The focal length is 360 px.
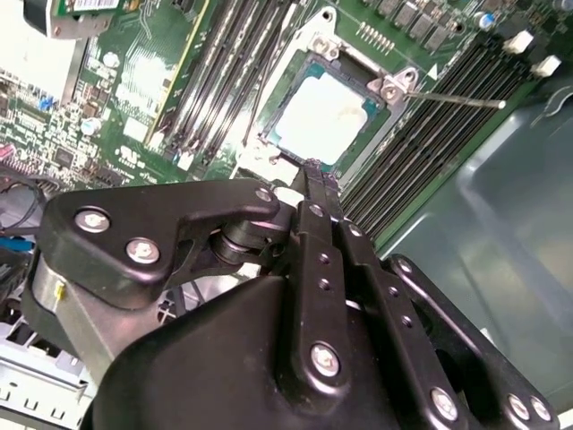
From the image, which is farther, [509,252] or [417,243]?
[417,243]

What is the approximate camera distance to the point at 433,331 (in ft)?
0.342

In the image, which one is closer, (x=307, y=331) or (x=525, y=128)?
(x=307, y=331)

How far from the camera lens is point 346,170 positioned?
22.8 centimetres

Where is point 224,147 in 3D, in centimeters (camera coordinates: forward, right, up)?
(22.5, -3.8, 4.2)

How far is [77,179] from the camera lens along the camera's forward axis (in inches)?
9.66

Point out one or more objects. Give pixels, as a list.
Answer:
- thin wire lever [448,98]

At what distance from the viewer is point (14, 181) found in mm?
241

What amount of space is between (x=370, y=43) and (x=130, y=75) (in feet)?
0.452

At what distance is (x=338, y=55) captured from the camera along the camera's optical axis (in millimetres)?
193

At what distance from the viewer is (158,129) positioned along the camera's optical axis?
0.199m

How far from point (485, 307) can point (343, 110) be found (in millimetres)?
124

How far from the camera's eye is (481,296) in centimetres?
16.4

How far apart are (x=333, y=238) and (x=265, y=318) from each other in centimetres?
5.4

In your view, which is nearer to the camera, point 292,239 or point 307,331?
point 307,331

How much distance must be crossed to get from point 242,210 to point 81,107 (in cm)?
17.5

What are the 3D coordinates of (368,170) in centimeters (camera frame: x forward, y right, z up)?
(22.7, 5.3, 2.7)

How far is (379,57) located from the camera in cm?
19.3
